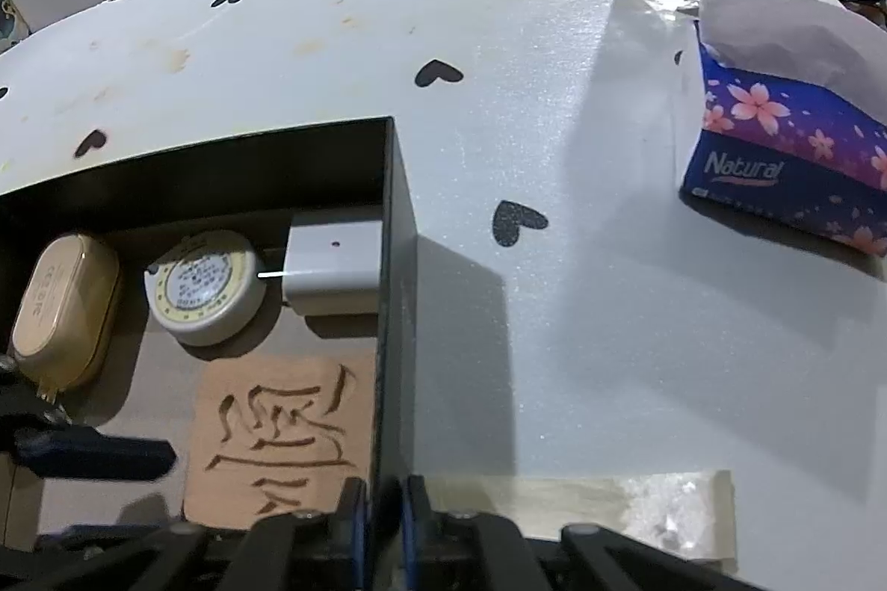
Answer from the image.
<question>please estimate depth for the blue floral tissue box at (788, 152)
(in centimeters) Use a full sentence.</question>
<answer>The blue floral tissue box at (788, 152) has a depth from the camera of 17 centimeters.</answer>
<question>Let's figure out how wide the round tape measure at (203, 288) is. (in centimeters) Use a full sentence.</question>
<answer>The round tape measure at (203, 288) is approximately 5 centimeters in width.</answer>
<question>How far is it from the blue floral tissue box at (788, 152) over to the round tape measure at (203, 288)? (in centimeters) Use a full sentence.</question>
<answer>Measured point to point, the blue floral tissue box at (788, 152) and the round tape measure at (203, 288) are 25 centimeters apart.</answer>
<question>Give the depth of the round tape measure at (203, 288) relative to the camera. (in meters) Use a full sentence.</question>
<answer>The camera is separated from the round tape measure at (203, 288) by 0.23 meters.</answer>
